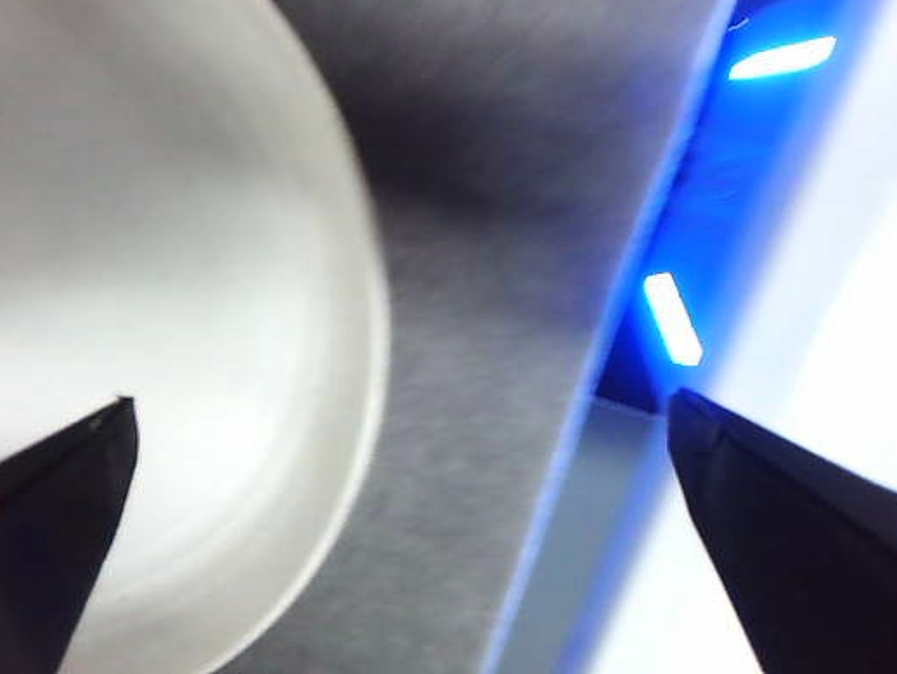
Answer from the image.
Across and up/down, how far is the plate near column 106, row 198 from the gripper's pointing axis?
Go 6.6 centimetres left and 2.3 centimetres up.
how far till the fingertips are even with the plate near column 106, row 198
6.1 centimetres or so.
